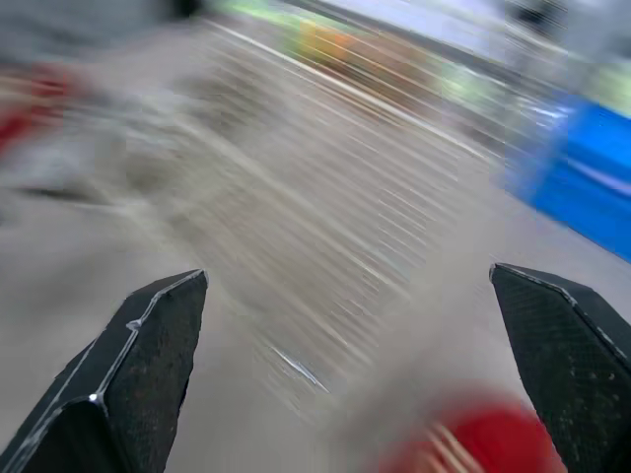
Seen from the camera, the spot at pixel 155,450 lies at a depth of 0.069m.
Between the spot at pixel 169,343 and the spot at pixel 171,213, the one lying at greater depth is the spot at pixel 171,213.
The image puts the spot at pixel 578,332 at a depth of 0.068m.
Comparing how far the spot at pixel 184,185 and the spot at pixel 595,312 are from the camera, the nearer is the spot at pixel 595,312.
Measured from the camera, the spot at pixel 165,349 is 0.076m away.
